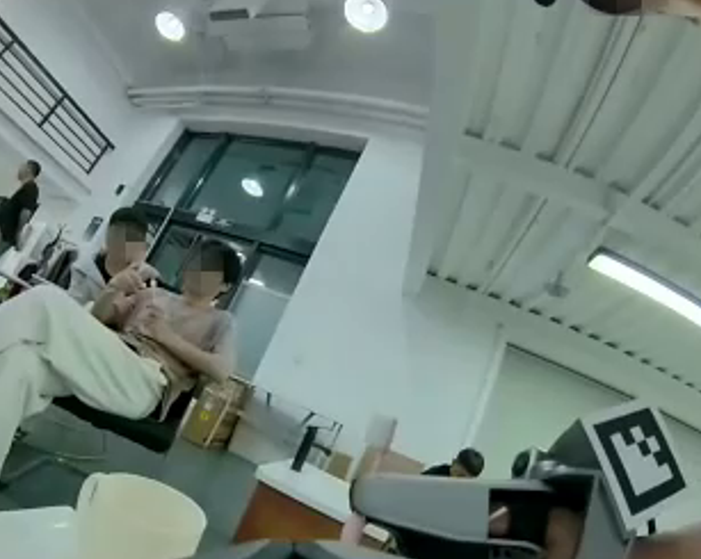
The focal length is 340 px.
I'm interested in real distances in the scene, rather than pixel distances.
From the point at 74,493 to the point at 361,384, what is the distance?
2824 mm

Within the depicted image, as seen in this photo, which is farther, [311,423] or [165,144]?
[165,144]

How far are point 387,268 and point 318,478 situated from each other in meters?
3.023

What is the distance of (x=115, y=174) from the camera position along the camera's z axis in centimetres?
516.4

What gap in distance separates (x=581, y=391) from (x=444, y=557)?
13.835ft

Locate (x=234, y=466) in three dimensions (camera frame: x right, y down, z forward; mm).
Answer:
(-970, 1574, 2502)

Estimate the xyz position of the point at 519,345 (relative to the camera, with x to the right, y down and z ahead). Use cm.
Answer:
(181.0, 63.7, 353.3)

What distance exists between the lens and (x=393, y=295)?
12.543ft

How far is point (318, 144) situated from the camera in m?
5.309

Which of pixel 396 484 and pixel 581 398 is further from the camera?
pixel 581 398

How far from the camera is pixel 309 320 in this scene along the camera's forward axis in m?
3.737

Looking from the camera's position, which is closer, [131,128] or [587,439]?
[587,439]

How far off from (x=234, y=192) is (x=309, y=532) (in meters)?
5.185

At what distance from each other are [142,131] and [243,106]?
200.9 centimetres

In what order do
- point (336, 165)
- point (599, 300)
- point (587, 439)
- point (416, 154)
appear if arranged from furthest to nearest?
point (336, 165) > point (416, 154) > point (599, 300) > point (587, 439)

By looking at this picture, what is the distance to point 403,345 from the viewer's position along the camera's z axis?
140.62 inches

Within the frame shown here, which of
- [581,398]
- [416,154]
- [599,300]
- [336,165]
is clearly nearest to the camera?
[599,300]

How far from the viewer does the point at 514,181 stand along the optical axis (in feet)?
6.929

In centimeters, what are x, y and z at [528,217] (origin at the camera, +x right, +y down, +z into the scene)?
(130.1, -48.4, 251.7)

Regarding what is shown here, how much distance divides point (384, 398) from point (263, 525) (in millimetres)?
2694

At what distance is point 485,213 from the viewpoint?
2.698m

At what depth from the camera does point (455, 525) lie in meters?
0.137

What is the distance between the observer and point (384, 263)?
13.107 feet
